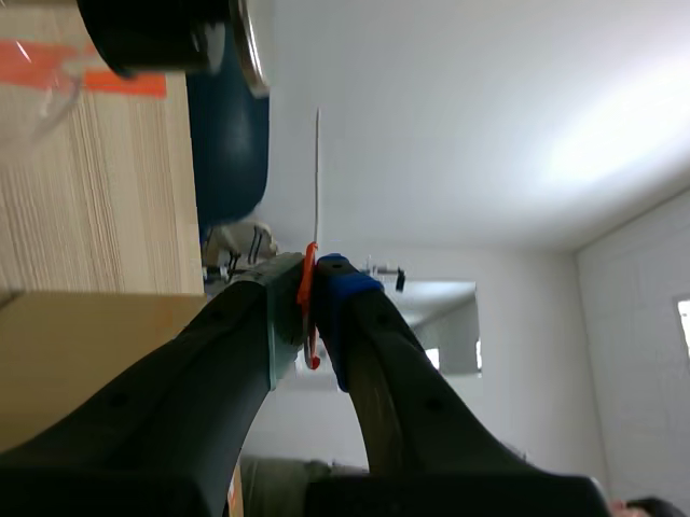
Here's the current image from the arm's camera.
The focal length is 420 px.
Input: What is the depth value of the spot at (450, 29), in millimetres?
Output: 1127 mm
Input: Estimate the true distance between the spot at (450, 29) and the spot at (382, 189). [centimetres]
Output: 90.0 cm
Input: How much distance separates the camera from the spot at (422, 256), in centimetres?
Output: 269.7 cm
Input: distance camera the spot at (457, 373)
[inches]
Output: 107.6 in
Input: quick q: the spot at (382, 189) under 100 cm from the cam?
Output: no
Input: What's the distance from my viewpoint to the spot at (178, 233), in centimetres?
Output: 48.4 cm
